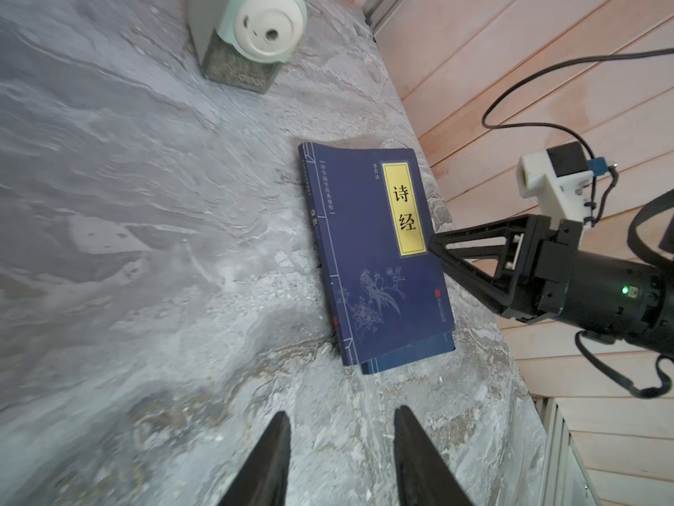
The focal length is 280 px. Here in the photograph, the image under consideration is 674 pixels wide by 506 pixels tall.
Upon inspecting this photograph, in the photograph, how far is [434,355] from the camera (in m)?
0.293

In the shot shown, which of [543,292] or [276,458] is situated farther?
[543,292]

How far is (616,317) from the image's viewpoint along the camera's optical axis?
7.61 inches

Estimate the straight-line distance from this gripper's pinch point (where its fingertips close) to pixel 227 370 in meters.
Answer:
0.109

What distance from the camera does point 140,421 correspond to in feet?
0.471

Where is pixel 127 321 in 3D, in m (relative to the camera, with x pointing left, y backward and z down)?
(0.111, -0.152, 0.034)

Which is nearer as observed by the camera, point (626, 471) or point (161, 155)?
point (161, 155)

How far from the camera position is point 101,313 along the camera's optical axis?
0.146m

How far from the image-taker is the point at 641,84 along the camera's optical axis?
0.333 metres

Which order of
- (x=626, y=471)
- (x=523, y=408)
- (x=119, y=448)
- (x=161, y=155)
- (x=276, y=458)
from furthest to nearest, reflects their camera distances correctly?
(x=626, y=471), (x=523, y=408), (x=161, y=155), (x=119, y=448), (x=276, y=458)

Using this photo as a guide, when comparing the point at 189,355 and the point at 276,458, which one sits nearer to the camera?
the point at 276,458

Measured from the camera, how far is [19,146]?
145 mm

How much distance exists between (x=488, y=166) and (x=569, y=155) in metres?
0.231

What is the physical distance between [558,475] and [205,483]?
54.9cm

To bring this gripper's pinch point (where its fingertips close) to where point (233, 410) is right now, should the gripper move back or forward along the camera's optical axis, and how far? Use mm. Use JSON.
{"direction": "forward", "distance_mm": 78}

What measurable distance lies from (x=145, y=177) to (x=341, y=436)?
0.706 feet

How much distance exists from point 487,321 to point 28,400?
0.471m

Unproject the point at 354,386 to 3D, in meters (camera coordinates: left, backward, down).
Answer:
(-0.014, -0.235, 0.105)

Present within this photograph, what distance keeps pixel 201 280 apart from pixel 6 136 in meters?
0.110

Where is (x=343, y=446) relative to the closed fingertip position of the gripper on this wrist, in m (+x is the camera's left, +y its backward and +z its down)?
(-0.003, -0.118, 0.085)

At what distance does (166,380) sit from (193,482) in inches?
2.07

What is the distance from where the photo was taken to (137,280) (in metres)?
0.160

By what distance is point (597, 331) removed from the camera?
0.675ft

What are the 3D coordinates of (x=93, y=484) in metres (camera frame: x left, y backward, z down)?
(0.110, -0.128, 0.098)

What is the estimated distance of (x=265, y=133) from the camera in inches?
9.75

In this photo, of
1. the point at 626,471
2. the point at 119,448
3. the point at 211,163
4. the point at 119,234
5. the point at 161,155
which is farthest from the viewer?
the point at 626,471

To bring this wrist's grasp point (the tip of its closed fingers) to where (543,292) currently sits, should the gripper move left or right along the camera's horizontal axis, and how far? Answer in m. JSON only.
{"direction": "right", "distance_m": 0.142}
